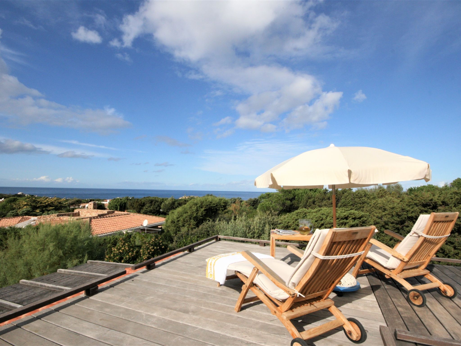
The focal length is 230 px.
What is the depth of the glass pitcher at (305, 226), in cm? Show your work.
Edge pixels: (305, 219), (305, 235)
True size ≈ 24.5 cm
Size in pixels = 235 - 219 = 16 px
Depth = focal length × true size / size in pixels = 230 × 24.5 / 16 = 352.2 cm
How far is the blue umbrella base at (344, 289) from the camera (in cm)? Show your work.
Edge pixels: (333, 291), (360, 286)
True size ≈ 32.0 cm
Size in pixels = √((360 - 333)² + (291 - 286)²) = 27 px
Depth = focal length × true size / size in pixels = 230 × 32.0 / 27 = 272.6 cm
